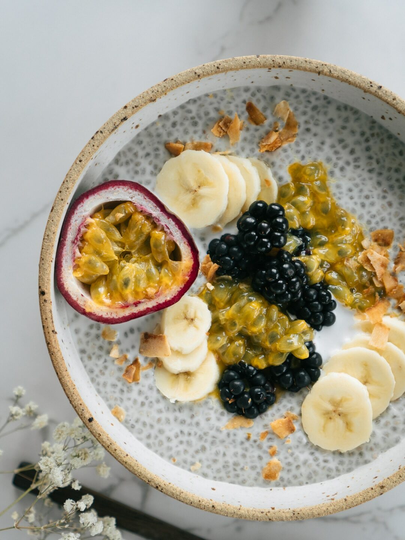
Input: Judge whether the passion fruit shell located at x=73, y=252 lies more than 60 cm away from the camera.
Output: nope
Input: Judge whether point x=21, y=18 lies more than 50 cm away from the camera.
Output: nope
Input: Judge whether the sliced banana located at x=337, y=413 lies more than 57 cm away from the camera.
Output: nope
